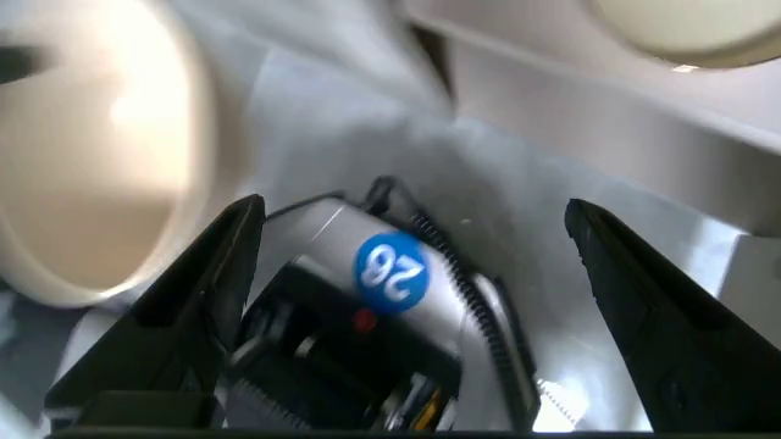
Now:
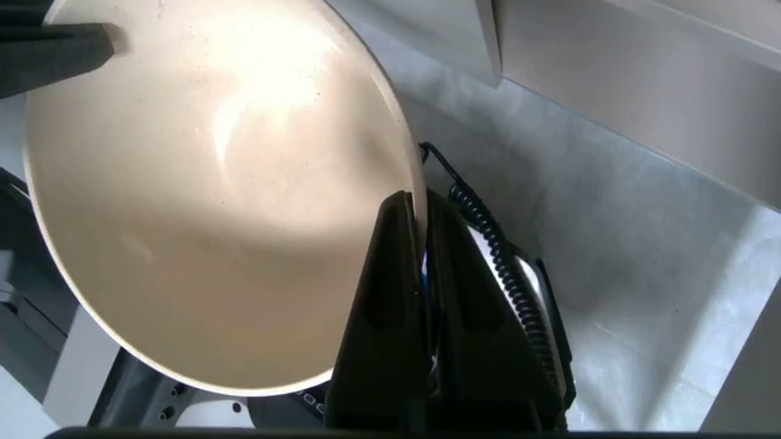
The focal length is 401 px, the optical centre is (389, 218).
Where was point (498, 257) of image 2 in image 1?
[458, 273]
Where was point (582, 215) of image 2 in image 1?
[547, 233]
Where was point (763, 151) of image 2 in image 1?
[686, 165]
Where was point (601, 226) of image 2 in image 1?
[565, 242]
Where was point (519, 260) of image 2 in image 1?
[479, 275]
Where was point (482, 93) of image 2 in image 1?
[446, 128]
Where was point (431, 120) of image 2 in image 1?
[402, 155]
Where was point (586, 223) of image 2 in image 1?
[551, 241]
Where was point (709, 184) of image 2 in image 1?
[658, 197]
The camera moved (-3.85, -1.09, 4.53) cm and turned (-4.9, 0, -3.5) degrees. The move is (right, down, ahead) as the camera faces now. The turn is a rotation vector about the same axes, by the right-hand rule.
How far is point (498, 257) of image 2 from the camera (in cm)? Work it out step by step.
Match in image 1: (458, 273)
Lens distortion: small
Without the rotation = (458, 273) rotated by (4.9, 0, 3.5) degrees = (455, 242)
Shift in x = 455 - 498 = -43 px
Pixels from centre = 455 - 389 = 66 px
Depth = (focal length × move right - pixels from centre × move ahead) / shift = (401 × (-3.85) - 66 × 4.53) / (-43) = (-1543.85 - 298.98) / (-43) = -1842.83 / (-43) = 42.9 cm
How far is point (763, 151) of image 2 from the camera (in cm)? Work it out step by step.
Match in image 1: (686, 165)
Lens distortion: small
Without the rotation = (686, 165) rotated by (4.9, 0, 3.5) degrees = (694, 148)
Shift in x = 694 - 763 = -69 px
Pixels from centre = 694 - 389 = 305 px
Depth = (focal length × move right - pixels from centre × move ahead) / shift = (401 × (-3.85) - 305 × 4.53) / (-69) = (-1543.85 - 1381.65) / (-69) = -2925.5 / (-69) = 42.4 cm
